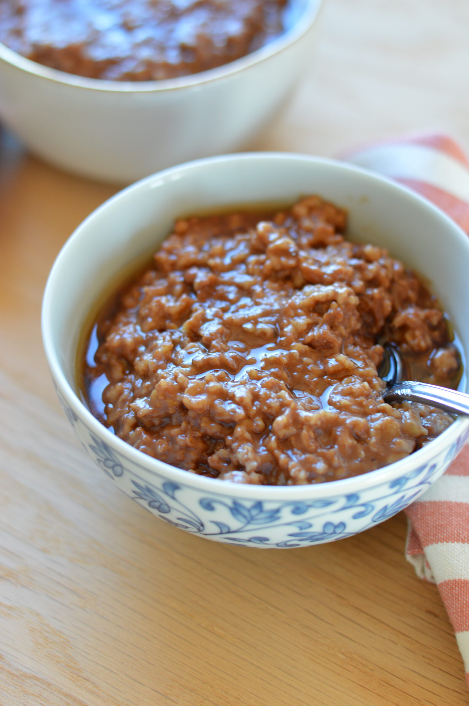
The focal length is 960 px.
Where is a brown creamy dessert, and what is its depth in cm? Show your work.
Pixel: (267, 352)
Edge pixels: (87, 354), (453, 349)
Apparent size = sqrt((453 - 87)**2 + (354 - 349)**2) = 366 px
Actual size ~ 10.0 cm
Depth = focal length * actual size / apparent size = 960 * 10.0 / 366 = 26.2 cm
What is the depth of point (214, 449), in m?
0.248
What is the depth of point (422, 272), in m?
0.290
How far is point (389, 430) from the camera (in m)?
0.242
